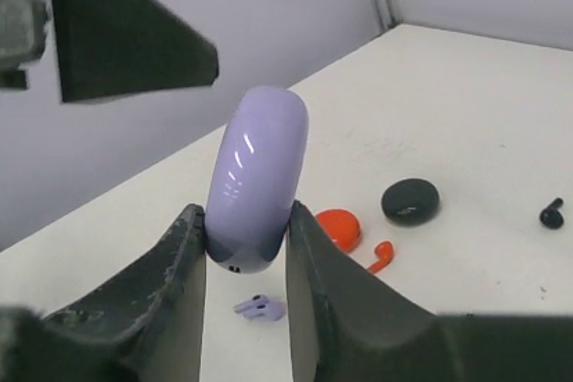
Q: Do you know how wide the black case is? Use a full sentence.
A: The real-world width of the black case is close to 4.8 cm.
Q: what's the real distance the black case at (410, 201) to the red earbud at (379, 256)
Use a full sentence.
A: The distance separating the black case and the red earbud at (379, 256) is roughly 5.7 cm.
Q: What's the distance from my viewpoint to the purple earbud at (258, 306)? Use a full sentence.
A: The estimated depth of the purple earbud at (258, 306) from the camera is 42.6 cm.
